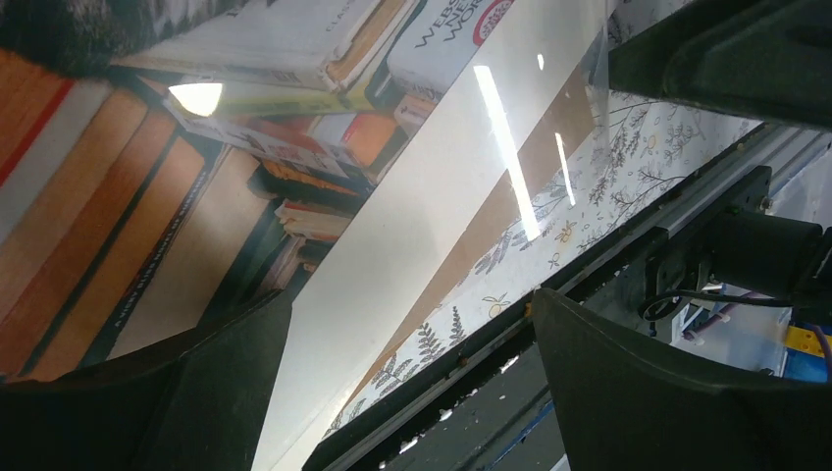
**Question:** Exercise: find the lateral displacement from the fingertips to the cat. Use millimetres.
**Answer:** left 84 mm

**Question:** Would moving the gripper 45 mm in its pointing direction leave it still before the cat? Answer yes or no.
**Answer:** no

